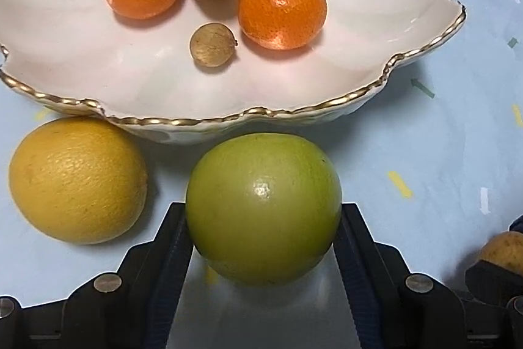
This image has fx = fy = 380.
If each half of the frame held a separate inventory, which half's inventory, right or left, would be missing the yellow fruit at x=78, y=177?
right

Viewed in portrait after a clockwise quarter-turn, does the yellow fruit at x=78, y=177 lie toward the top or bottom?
top

